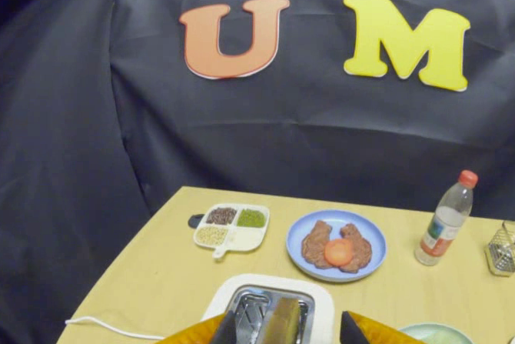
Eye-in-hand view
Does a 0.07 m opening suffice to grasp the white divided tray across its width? no
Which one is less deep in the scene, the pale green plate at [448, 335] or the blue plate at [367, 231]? pale green plate
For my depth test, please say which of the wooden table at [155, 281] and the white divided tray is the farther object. white divided tray
